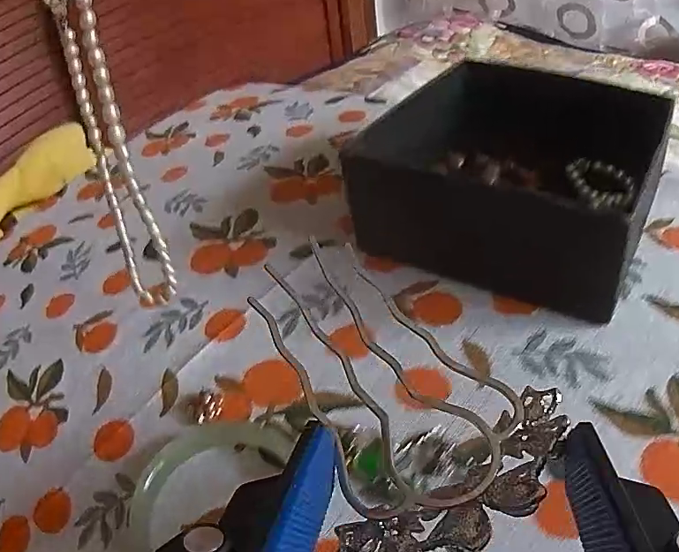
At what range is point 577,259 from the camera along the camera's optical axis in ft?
0.631

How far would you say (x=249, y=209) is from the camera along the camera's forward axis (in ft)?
1.051

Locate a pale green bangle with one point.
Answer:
(188, 466)

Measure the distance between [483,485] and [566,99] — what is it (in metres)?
0.216

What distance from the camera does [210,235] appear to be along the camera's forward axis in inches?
12.14

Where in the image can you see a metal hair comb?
(418, 457)

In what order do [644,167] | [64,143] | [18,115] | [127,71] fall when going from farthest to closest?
1. [127,71]
2. [18,115]
3. [64,143]
4. [644,167]

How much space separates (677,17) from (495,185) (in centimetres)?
195.9

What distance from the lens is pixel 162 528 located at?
0.577 ft

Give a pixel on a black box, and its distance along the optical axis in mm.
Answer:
[497, 228], 208 mm

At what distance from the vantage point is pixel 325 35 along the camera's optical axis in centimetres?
131.3

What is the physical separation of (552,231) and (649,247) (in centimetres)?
8.4

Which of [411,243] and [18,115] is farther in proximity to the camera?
[18,115]

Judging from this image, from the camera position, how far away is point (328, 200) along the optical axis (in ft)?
1.023

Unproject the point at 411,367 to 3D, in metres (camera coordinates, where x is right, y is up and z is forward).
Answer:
(0.028, -0.036, 0.211)

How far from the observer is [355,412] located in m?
0.200

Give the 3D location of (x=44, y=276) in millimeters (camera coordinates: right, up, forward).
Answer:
(-193, 2, 317)

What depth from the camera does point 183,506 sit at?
0.182 meters

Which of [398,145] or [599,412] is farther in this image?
[398,145]

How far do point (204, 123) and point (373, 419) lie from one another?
0.332 m
